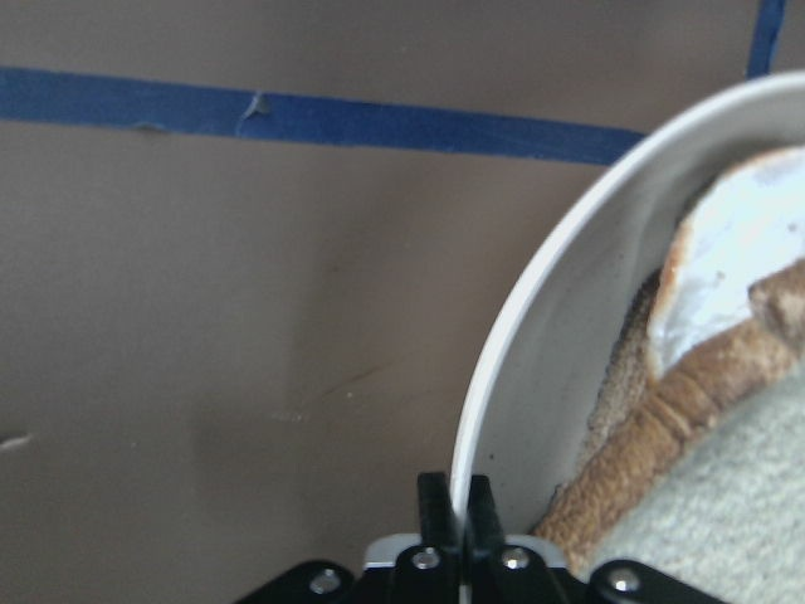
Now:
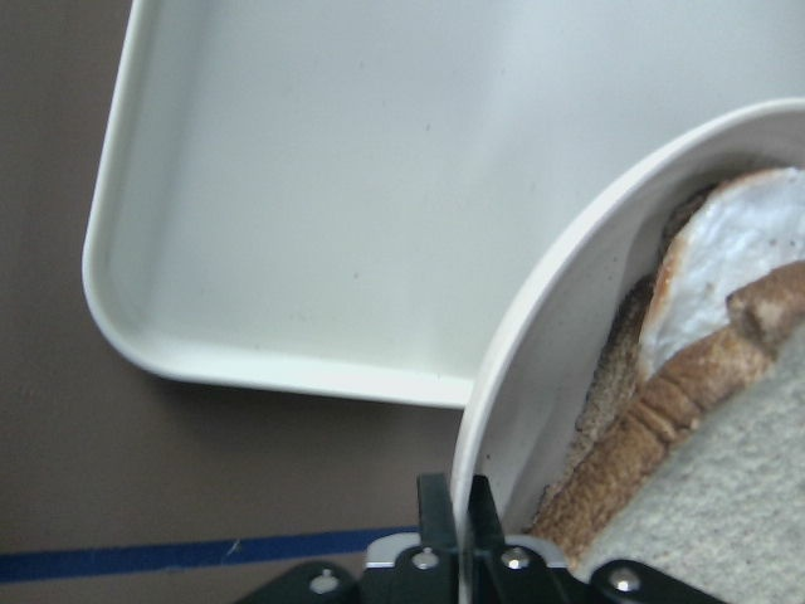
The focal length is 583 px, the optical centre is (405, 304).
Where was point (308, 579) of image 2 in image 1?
on the gripper
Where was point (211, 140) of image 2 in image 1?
out of view
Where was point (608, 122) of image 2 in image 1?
out of view
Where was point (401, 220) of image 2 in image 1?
out of view
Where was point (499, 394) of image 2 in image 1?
moved
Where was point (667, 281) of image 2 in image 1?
moved
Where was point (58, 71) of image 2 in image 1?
out of view
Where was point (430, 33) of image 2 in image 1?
out of view
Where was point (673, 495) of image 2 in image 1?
moved
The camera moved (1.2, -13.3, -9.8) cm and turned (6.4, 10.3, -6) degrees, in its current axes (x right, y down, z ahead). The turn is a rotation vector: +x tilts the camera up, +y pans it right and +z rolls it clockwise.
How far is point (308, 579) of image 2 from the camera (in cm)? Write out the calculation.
Same point in image 1: it moves with the camera, so can't triangulate
Estimated depth ≈ 10.5 cm
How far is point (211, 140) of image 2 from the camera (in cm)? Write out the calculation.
Same point in image 1: out of view, so can't triangulate
Estimated depth ≈ 18.9 cm
